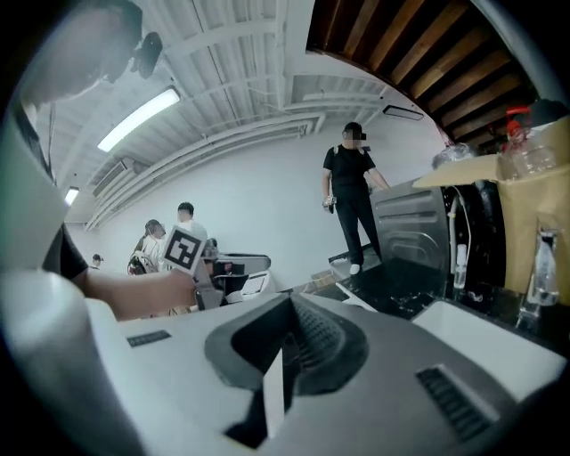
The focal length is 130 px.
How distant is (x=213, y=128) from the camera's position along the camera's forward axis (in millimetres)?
1676

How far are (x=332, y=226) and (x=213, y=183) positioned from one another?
2110 mm

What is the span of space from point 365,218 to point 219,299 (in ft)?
5.260

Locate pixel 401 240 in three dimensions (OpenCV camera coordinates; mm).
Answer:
(657, 86, 649)

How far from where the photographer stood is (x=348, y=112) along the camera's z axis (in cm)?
197.8

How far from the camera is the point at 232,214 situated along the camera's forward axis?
203.0 cm

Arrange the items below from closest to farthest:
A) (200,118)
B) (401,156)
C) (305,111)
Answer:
(200,118) → (305,111) → (401,156)

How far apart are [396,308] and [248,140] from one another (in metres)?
2.495

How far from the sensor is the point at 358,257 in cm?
149.2

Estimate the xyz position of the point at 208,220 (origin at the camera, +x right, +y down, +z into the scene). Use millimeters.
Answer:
(-1304, -94, 1999)

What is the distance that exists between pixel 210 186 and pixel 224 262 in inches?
88.85

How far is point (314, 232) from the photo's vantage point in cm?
212.9

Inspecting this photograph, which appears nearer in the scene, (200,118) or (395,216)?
(395,216)

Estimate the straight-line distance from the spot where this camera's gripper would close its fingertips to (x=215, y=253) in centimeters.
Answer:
17.7

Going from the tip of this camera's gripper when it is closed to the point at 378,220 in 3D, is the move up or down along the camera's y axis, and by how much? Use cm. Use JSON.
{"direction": "up", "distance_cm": 9.2}

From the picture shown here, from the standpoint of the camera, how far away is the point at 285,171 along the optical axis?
82.36 inches

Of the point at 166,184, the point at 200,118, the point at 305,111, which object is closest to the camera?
the point at 200,118

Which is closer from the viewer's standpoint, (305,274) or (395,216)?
(395,216)

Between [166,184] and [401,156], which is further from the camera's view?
[401,156]

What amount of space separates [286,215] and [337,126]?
2005mm

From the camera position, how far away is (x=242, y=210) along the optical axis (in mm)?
2042

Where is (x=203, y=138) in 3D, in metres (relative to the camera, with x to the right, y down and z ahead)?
(-1.434, -1.476, 1.795)

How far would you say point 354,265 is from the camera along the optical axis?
1.504 m

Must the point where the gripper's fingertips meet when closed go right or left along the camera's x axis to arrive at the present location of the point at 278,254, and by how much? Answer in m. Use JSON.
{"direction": "left", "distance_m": 0.158}

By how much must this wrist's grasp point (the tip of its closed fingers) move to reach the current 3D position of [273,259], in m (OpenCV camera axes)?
(-0.229, 0.477, 1.971)

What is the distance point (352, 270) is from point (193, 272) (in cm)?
167.5

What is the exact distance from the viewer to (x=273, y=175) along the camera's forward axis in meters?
2.078
